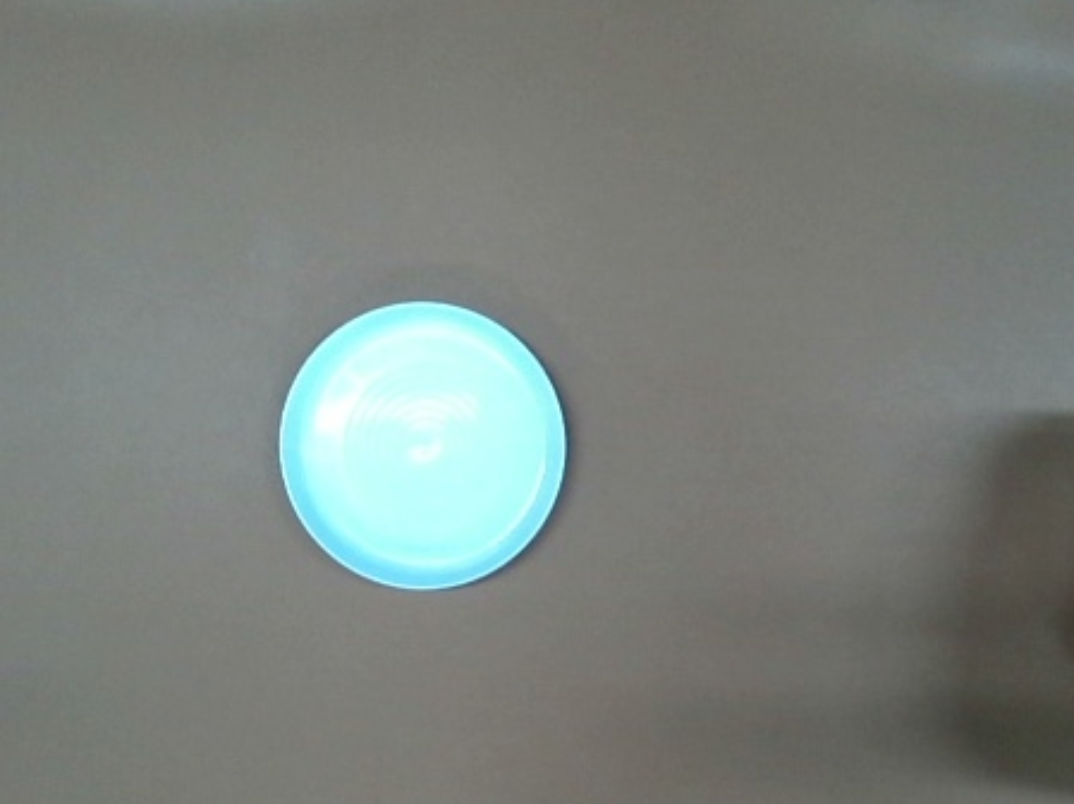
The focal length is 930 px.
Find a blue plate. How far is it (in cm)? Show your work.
Position in the image: (422, 419)
Opposite edges: (423, 302), (423, 587)
Size in the image = 587 - 302 = 285 px
Real size ~ 18.5 cm
Distance from the camera = focal length * real size / size in the image = 930 * 18.5 / 285 = 60.4 cm
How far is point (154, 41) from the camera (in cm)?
60.1
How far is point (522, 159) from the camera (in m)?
0.607
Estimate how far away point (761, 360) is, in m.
0.616
